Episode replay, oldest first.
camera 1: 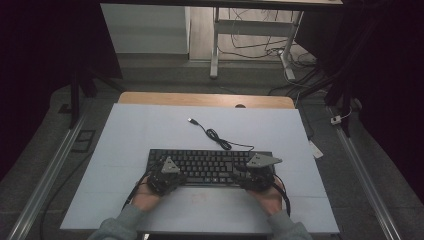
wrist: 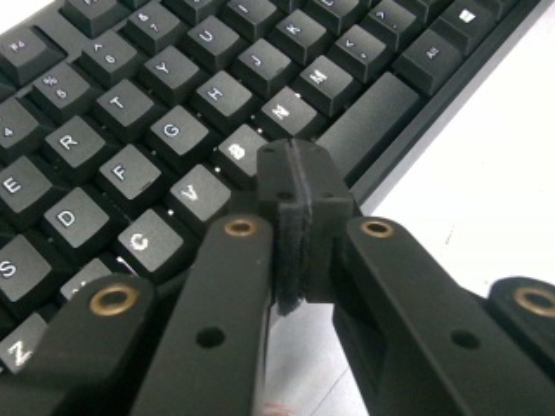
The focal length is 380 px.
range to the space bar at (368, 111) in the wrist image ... 0.121 metres
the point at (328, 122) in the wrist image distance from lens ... 0.122 metres
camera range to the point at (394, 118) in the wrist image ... 0.122 metres
